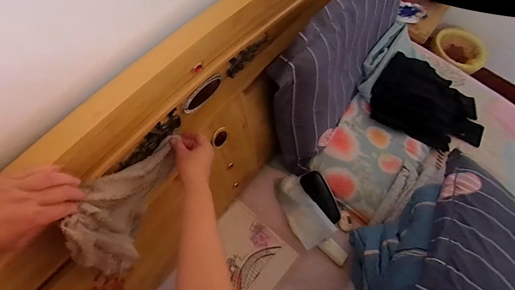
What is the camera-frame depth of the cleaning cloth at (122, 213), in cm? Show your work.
Edge pixels: (168, 136), (113, 274)
Physical span parallel to the image plane ≈ 24.0 cm
Span in the image = sqrt((168 - 113)^2 + (274 - 136)^2) = 149 px
Focal length ≈ 300 px
Depth = focal length * physical span / span in the image = 300 * 24.0 / 149 = 48.3 cm
